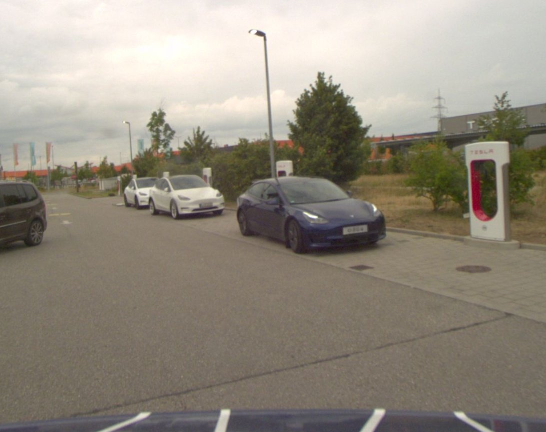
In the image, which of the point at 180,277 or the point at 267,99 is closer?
the point at 180,277

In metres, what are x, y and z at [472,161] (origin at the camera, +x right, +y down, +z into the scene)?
(3.44, -0.99, 8.41)

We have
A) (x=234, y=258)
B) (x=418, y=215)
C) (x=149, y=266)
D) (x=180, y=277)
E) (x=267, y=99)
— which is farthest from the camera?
(x=267, y=99)

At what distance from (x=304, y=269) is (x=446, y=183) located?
522cm

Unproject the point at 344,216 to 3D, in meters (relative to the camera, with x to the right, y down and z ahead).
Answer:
(1.25, -0.01, 8.61)

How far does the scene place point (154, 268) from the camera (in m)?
8.48

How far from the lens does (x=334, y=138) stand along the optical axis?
20475mm

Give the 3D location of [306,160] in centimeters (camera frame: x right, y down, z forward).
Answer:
(117, -219, 1788)

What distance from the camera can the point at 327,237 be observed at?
27.2 feet

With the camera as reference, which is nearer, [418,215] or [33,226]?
[33,226]

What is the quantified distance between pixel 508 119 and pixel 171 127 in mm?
22163

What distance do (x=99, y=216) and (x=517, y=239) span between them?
659 inches

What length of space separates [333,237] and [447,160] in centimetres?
544

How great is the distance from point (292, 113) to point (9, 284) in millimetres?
17166

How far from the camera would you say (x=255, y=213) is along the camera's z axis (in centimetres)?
1055

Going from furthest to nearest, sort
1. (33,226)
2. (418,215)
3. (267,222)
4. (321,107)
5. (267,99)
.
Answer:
(321,107) > (267,99) > (418,215) > (33,226) > (267,222)

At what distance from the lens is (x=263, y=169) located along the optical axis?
2121 cm

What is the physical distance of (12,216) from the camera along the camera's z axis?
981 centimetres

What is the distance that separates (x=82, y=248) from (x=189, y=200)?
577 cm

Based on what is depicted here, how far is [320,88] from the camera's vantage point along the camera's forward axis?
21037 millimetres

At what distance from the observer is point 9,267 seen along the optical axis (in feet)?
28.9

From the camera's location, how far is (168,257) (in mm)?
9554

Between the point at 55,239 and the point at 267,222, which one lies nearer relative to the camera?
the point at 267,222
